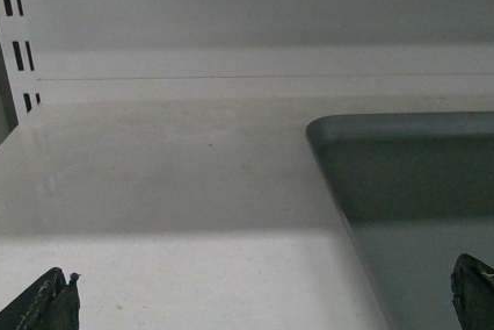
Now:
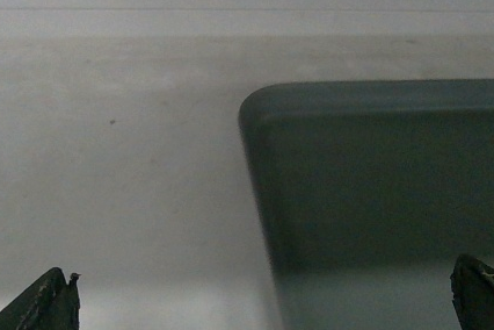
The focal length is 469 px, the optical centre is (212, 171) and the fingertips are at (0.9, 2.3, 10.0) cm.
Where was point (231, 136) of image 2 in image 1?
[299, 152]
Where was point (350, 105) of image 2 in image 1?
[390, 130]
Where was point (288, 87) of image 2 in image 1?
[341, 118]
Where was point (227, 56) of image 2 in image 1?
[292, 108]
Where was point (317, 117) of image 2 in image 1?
[365, 139]
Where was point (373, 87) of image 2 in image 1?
[408, 117]
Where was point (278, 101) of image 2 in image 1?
[335, 127]
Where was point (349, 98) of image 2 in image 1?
[389, 125]
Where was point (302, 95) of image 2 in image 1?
[352, 122]
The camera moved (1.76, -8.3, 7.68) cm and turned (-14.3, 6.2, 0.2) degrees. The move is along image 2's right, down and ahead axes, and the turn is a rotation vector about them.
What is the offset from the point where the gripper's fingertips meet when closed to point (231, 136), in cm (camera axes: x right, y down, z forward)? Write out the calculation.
In image 1: (299, 152)
Lens distortion: small
Without the rotation = (299, 152) rotated by (14.3, -6.2, -0.2) degrees = (249, 32)
Shift in y = 32 - 136 = -104 px
Pixels from centre = 32 - 171 = -139 px
Depth = (focal length * move down - pixels from centre * move ahead) / shift = (469 * (-8.3) - (-139) * 7.68) / (-104) = (-3892.7 - (-1067.52)) / (-104) = -2825.18 / (-104) = 27.2 cm
Right of the camera = (x - centre x) * depth / focal length = (231 - 212) * 27.2 / 469 = 1.1 cm
Down from the camera = (y - centre y) * depth / focal length = (136 - 171) * 27.2 / 469 = -2.0 cm
From the fingertips = (right, down, depth) - fingertips = (1.1, -2.0, 27.2) - (0.9, 2.3, 10.0) = (0.2, -4.3, 17.2) cm
Between the fingers? no
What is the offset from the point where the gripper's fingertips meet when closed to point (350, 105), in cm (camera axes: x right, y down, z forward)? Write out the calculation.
In image 1: (390, 130)
Lens distortion: small
Without the rotation = (390, 130) rotated by (14.3, -6.2, -0.2) degrees = (341, 10)
Shift in y = 10 - 105 = -95 px
Pixels from centre = 10 - 171 = -161 px
Depth = (focal length * move down - pixels from centre * move ahead) / shift = (469 * (-8.3) - (-161) * 7.68) / (-95) = (-3892.7 - (-1236.48)) / (-95) = -2656.22 / (-95) = 28.0 cm
Right of the camera = (x - centre x) * depth / focal length = (350 - 212) * 28.0 / 469 = 8.2 cm
Down from the camera = (y - centre y) * depth / focal length = (105 - 171) * 28.0 / 469 = -3.9 cm
From the fingertips = (right, down, depth) - fingertips = (8.2, -3.9, 28.0) - (0.9, 2.3, 10.0) = (7.3, -6.2, 18.0) cm
Between the fingers? no
